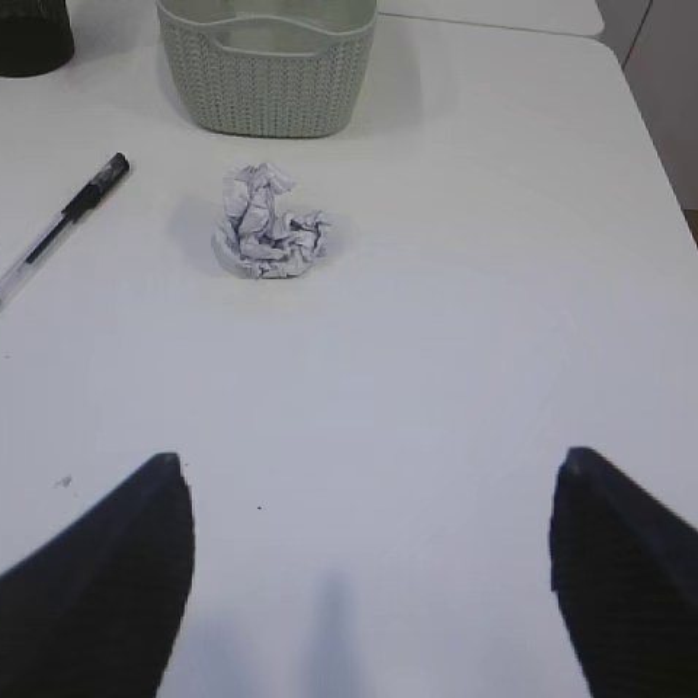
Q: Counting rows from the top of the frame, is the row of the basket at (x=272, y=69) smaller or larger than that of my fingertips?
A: smaller
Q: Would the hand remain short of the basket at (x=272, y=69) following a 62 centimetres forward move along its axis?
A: no
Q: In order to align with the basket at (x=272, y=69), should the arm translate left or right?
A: left
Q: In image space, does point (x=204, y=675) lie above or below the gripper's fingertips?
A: below
